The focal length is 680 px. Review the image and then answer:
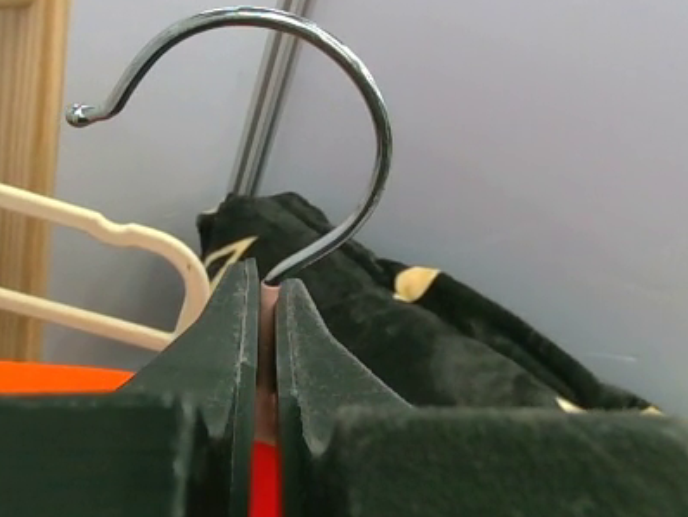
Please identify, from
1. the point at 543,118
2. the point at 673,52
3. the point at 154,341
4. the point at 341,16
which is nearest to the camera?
the point at 154,341

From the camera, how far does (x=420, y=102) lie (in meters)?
0.70

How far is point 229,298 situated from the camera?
123 millimetres

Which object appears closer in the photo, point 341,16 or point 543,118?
point 543,118

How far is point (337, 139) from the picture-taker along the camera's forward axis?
30.34 inches

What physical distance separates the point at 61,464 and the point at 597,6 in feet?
2.14

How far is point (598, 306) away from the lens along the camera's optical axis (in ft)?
2.21

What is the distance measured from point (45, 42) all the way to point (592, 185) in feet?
1.63

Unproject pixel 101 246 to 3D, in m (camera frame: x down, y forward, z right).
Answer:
(-0.013, 0.719, -0.267)

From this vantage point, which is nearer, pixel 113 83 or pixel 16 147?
pixel 16 147

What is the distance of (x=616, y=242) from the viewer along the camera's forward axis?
0.65 metres

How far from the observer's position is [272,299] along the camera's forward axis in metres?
0.12

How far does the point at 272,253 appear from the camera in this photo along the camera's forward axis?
64.9 cm

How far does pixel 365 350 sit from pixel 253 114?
34.1 cm

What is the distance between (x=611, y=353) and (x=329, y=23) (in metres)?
0.44

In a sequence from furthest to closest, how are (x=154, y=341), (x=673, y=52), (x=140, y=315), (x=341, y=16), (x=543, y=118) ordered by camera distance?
(x=140, y=315), (x=341, y=16), (x=543, y=118), (x=673, y=52), (x=154, y=341)

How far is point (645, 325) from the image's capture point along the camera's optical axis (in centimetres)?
65.5

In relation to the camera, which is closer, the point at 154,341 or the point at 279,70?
the point at 154,341

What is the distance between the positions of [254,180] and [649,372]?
47.5 centimetres

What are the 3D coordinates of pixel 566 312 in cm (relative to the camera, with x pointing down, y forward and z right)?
(5.1, 69.0, 21.4)

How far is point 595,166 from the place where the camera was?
0.64m

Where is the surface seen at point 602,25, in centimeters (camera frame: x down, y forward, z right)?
(-20.4, 59.8, 22.4)

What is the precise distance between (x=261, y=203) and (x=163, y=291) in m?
0.24
